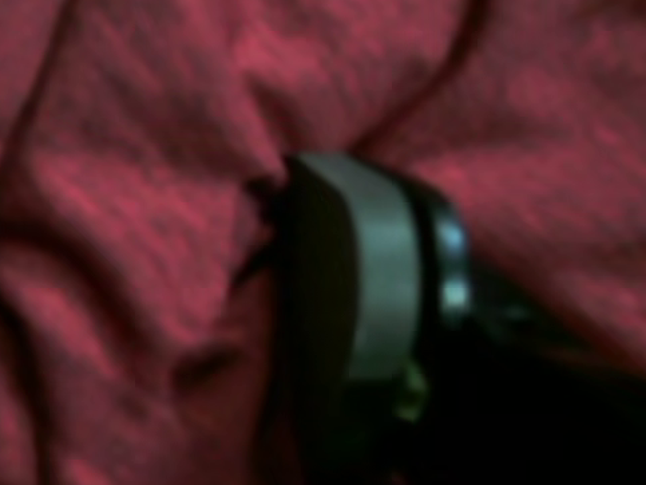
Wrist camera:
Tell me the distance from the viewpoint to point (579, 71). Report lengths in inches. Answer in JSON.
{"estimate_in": 4.9}
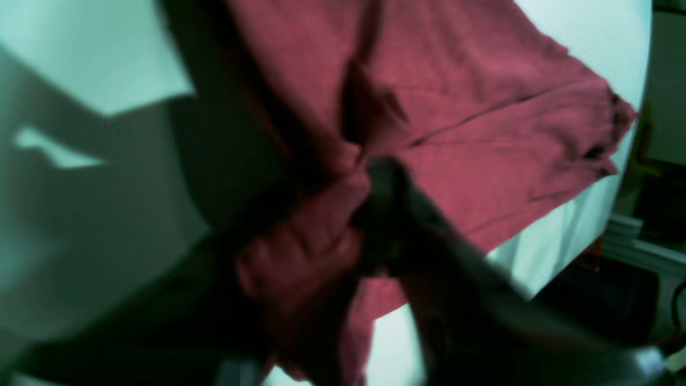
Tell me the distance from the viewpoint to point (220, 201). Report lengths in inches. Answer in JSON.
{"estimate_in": 4.3}
